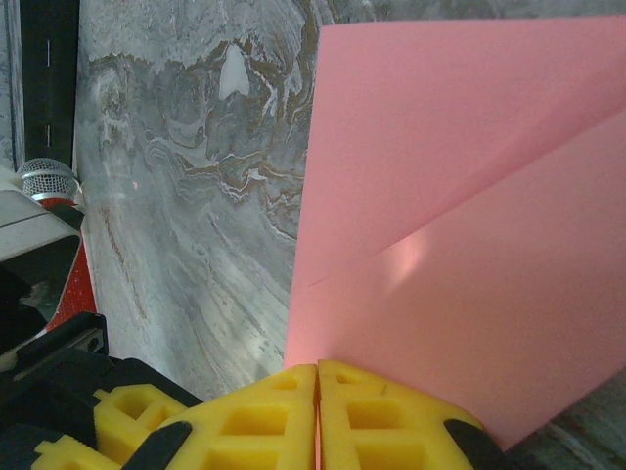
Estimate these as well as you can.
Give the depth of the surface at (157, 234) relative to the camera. around 20.3 cm
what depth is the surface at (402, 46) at around 7.2 cm
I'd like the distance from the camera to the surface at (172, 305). around 19.3 cm
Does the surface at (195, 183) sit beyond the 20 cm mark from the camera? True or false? false
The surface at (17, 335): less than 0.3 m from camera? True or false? true
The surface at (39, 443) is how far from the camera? around 10.7 cm
